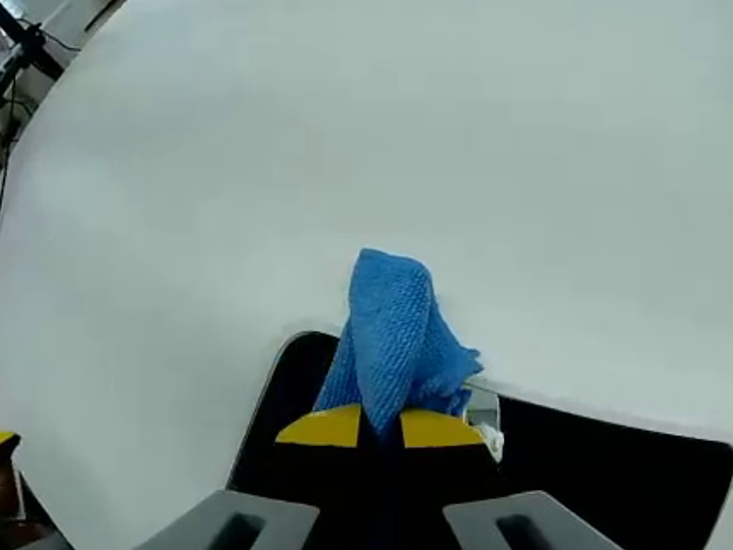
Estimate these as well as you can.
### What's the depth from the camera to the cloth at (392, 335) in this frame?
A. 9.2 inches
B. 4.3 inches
B

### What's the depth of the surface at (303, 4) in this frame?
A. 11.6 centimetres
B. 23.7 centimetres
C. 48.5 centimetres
B

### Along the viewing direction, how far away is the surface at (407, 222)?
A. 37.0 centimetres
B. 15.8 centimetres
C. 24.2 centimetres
B

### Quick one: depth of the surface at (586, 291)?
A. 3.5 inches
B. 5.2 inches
B

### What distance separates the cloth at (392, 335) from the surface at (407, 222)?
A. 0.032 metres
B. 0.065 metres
B

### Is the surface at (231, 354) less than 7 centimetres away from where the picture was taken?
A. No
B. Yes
A

